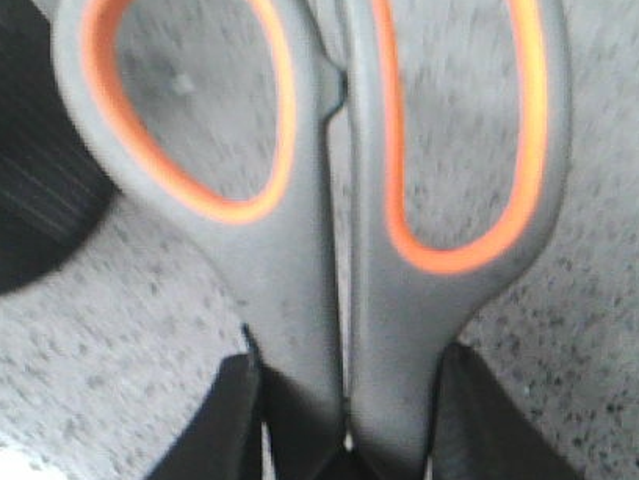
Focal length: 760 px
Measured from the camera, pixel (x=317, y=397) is 10.8cm away.
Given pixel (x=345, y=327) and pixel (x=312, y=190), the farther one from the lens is pixel (x=345, y=327).
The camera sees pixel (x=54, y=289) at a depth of 21.5cm.
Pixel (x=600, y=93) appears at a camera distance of 21.8cm.
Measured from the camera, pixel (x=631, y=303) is 20.1cm away.
